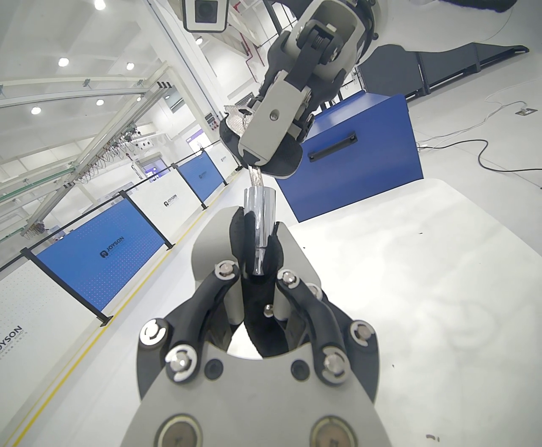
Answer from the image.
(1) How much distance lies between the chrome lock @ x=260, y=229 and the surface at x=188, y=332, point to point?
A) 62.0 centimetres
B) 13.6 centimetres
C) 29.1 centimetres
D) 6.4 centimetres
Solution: D
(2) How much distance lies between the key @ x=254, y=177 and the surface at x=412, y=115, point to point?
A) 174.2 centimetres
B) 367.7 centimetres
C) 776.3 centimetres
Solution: B
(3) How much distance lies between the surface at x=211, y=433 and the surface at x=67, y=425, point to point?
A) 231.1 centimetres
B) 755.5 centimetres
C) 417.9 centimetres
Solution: A
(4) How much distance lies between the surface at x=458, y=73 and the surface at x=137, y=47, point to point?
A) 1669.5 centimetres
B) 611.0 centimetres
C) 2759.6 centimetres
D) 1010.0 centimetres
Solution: B
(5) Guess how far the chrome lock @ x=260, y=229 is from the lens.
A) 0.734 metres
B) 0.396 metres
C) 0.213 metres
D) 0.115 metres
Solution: D
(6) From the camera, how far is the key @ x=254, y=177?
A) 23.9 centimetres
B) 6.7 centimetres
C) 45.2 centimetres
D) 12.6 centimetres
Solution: D
